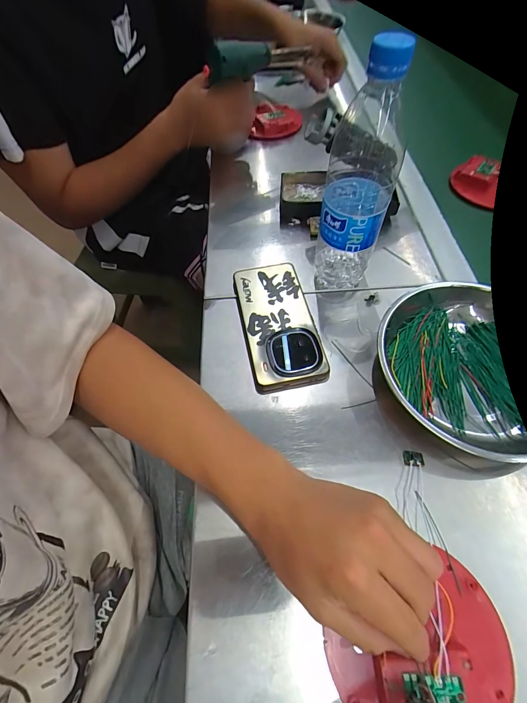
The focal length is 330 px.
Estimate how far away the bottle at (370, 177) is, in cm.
32.2
